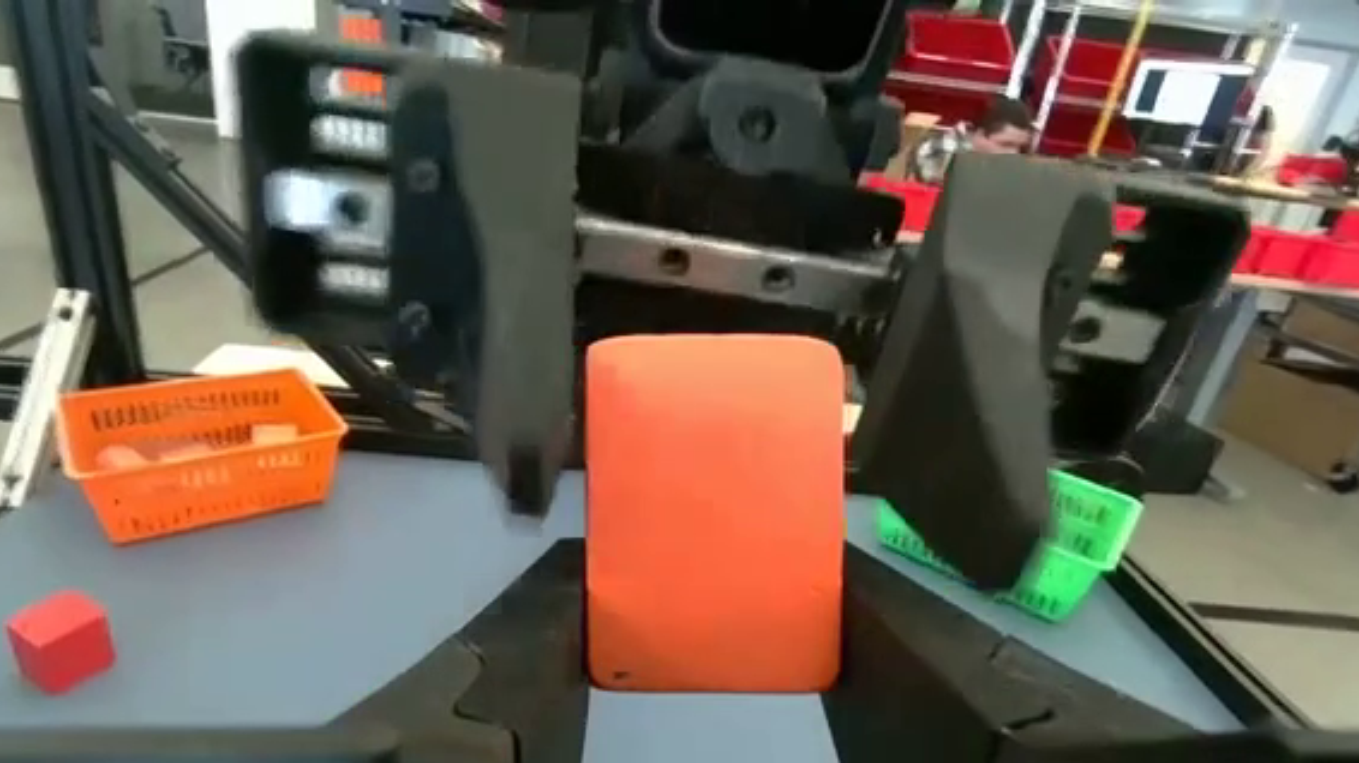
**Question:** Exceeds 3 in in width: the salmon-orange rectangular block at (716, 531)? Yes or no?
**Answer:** No

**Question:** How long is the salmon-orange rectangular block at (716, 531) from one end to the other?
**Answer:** 1.6 in

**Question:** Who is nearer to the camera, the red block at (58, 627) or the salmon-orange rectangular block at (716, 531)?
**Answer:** The salmon-orange rectangular block

